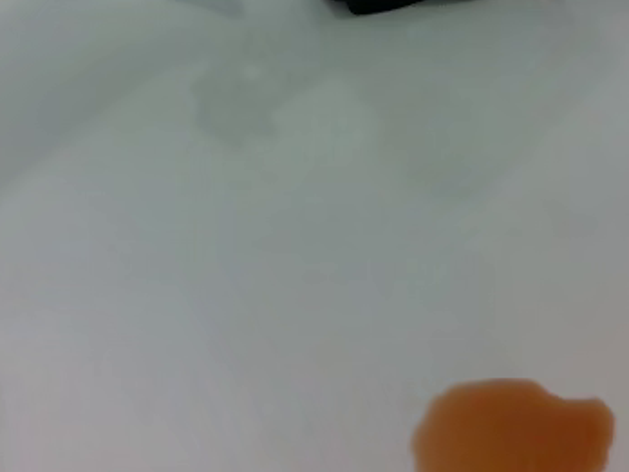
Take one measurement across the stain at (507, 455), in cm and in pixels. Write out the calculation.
Actual size: about 5.2 cm
Opposite edges: (414, 455), (606, 455)
Size in the image = 606 - 414 = 192 px
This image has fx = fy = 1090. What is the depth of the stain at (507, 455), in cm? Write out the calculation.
Depth = focal length * actual size / size in the image = 1090 * 5.2 / 192 = 29.5 cm
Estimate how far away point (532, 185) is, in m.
0.366
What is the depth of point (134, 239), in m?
0.361
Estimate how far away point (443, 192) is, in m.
0.366
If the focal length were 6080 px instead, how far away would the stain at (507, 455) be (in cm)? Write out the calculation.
Depth = focal length * actual size / size in the image = 6080 * 5.2 / 192 = 164.7 cm
